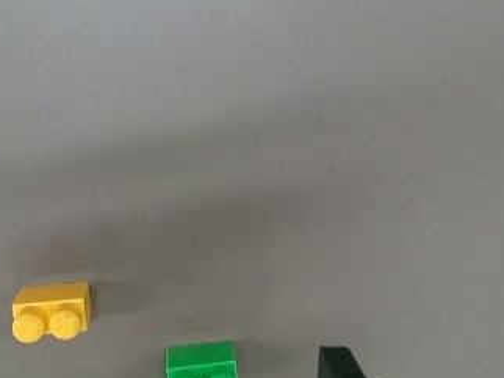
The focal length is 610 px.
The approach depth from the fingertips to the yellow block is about 34.7 cm.
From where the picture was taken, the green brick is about 54.2 cm away.
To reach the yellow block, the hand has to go left.
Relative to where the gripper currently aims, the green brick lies 2.6 cm right and 18.5 cm down.
